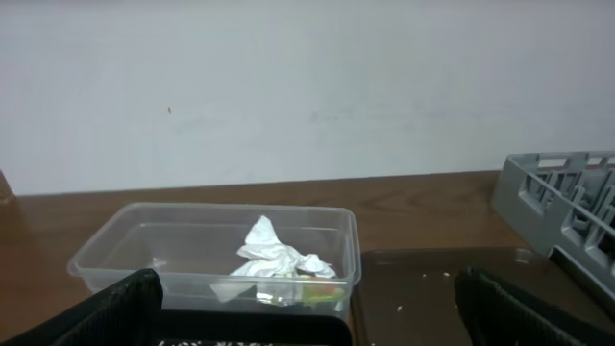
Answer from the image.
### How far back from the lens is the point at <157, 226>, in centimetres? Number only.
44.7

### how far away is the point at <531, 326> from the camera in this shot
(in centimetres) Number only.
6.4

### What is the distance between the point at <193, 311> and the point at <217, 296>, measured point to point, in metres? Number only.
0.042

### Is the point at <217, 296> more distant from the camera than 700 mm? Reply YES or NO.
NO

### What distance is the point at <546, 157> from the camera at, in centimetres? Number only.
56.8

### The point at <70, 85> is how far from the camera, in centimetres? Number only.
55.9

